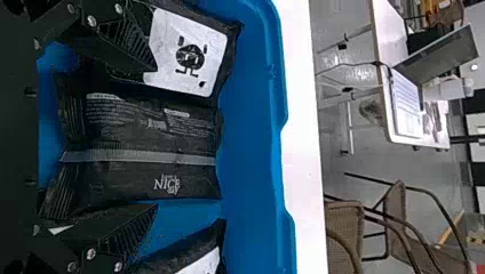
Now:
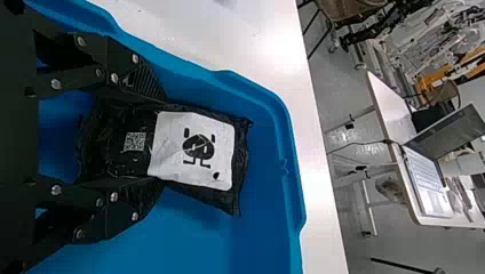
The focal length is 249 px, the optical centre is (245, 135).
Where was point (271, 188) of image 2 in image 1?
[258, 92]
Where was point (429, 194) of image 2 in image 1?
[406, 116]
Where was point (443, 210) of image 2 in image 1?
[415, 131]
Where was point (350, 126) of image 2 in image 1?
[343, 46]
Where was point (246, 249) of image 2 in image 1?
[234, 145]
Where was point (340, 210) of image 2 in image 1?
[322, 131]
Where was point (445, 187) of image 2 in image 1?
[422, 111]
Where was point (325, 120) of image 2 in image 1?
[319, 39]
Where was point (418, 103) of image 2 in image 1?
[418, 26]
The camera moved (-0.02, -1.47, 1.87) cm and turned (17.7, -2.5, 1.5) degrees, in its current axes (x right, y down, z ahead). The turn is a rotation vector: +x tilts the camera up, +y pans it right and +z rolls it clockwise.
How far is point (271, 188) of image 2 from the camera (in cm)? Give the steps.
Same point in image 1: (258, 92)
Lens distortion: small
Corrected for the turn = (258, 92) rotated by (-17.7, 2.5, -1.5) degrees = (269, 169)
Shift in y = 169 − 188 = -19 px
Pixels from centre = 169 − 135 = 34 px
Depth = (focal length × move down − pixels from centre × move ahead) / shift = (249 × (-1.47) − 34 × 1.87) / (-19) = (-366.03 − 63.58) / (-19) = -429.61 / (-19) = 22.6 cm
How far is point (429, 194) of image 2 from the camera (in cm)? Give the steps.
Same point in image 1: (406, 116)
Lens distortion: small
Corrected for the turn = (406, 116) rotated by (-17.7, 2.5, -1.5) degrees = (426, 190)
Shift in y = 190 − 194 = -4 px, too small to triangulate
Estimated depth ≈ 88.4 cm
